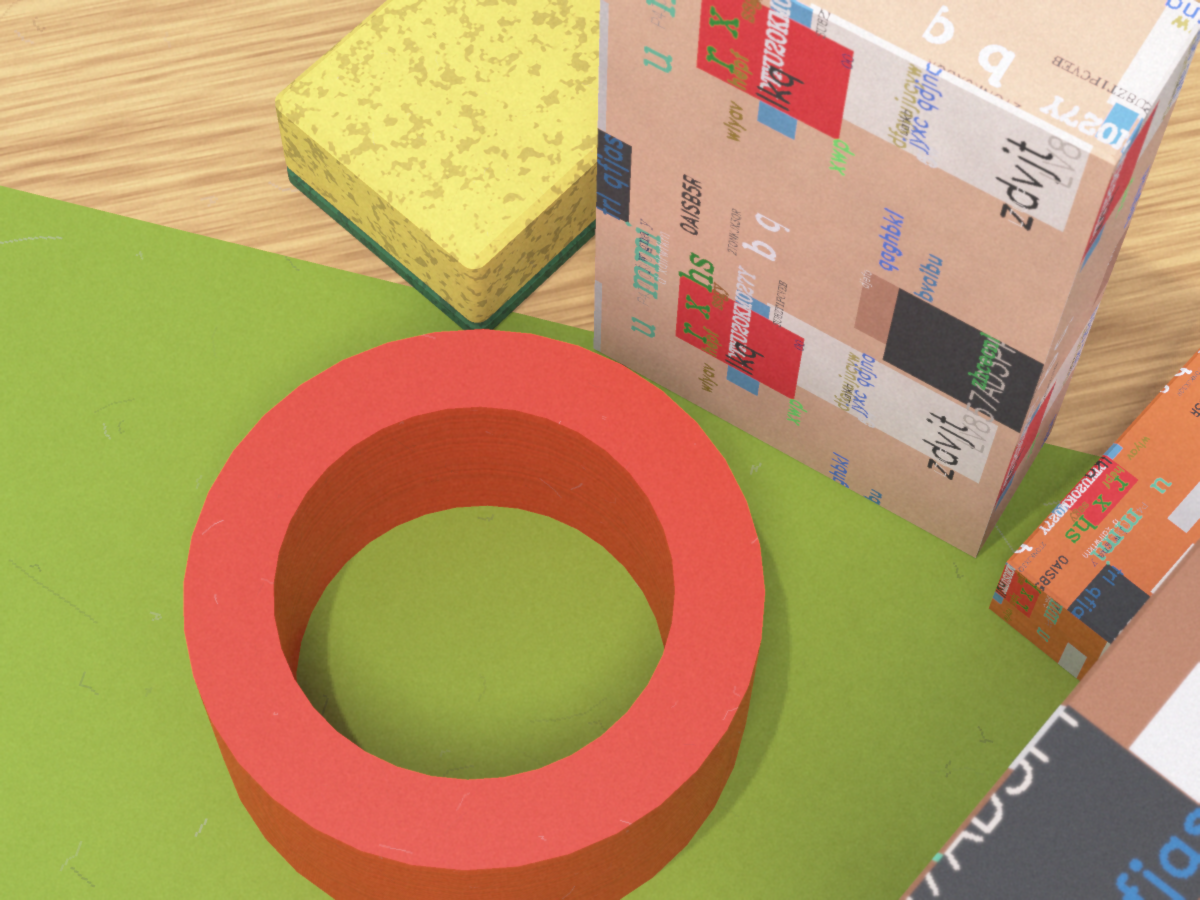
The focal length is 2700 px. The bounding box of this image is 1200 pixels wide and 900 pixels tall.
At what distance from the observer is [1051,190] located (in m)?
0.437

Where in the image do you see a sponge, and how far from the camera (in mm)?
(456, 144), 569 mm

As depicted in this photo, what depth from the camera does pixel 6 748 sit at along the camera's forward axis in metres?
0.547

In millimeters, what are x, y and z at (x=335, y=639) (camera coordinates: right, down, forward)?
(-55, 39, 558)

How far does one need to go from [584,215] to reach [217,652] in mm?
137

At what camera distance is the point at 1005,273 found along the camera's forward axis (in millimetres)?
466

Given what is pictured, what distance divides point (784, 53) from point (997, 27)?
37 millimetres

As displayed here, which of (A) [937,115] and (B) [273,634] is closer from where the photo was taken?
(A) [937,115]

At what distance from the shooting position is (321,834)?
19.40 inches

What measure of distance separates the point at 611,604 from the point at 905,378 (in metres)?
0.085

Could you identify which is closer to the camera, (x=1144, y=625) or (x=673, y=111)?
(x=1144, y=625)

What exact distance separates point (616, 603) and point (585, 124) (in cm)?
10.1

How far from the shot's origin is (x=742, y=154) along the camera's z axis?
0.483m

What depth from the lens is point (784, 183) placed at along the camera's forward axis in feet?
1.584

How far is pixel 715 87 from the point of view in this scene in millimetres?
469

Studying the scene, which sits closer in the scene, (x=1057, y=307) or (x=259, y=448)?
(x=1057, y=307)

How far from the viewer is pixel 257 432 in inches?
20.65

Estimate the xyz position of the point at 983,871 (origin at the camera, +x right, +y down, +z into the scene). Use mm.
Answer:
(50, 55, 354)
